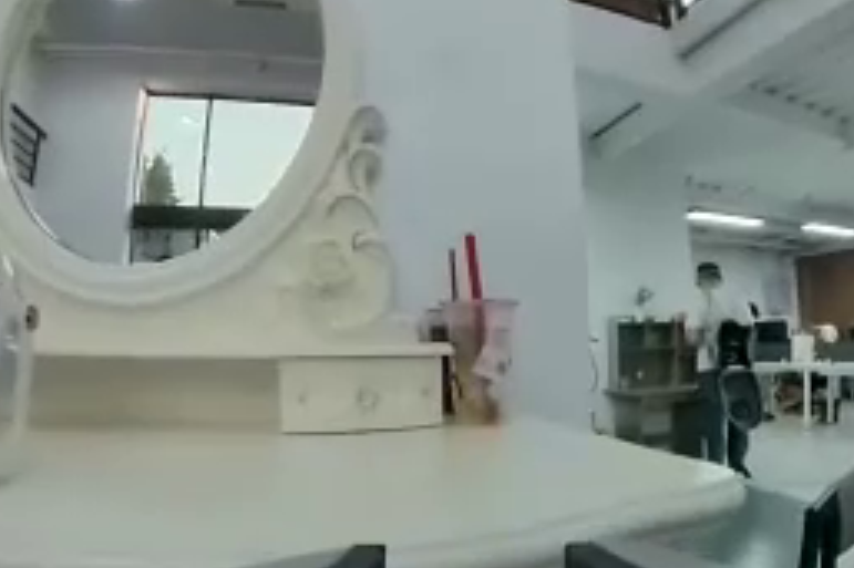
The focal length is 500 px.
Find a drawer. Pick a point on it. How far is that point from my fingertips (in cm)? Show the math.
Where the fingertips would meet: at (515, 536), depth ~ 11.0 cm
Drawer: at (330, 396), depth ~ 49.4 cm
Forward = object depth - fingertip depth = 49.4 - 11.0 = 38.4 cm
Right of the fingertips ~ -16.1 cm
Down from the fingertips ~ 4.0 cm
Distance = sqrt(forward**2 + right**2 + down**2) = sqrt(38.4**2 + (-16.1)**2 + 4.0**2) = 41.8 cm
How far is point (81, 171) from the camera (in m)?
0.555
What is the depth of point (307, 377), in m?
0.494
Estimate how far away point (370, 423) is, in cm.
50.1
